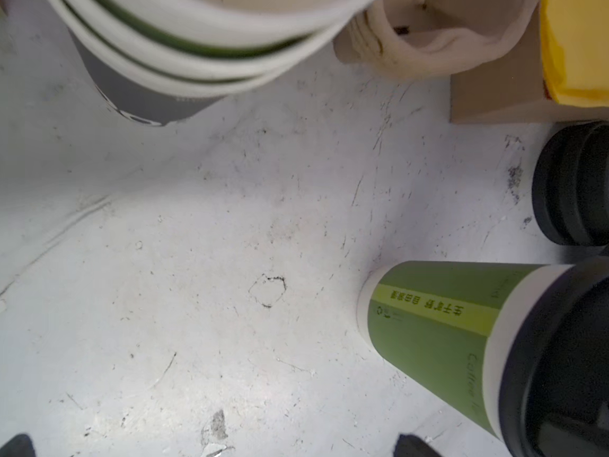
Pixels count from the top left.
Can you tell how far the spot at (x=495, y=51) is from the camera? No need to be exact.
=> 22 centimetres
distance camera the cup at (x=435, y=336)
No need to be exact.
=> 19 centimetres
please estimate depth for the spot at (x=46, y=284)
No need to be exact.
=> 16 centimetres
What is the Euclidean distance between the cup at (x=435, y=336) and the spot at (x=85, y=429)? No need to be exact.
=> 19 centimetres
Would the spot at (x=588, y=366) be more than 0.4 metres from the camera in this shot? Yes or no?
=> no
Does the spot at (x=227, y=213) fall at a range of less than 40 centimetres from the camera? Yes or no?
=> yes
